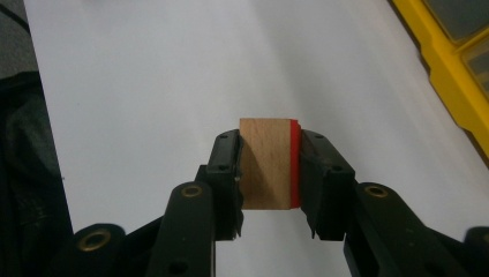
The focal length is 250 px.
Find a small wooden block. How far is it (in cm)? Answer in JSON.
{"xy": [269, 188], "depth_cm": 9.5}
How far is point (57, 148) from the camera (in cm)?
21.5
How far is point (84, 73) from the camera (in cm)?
23.3
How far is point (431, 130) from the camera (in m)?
0.225
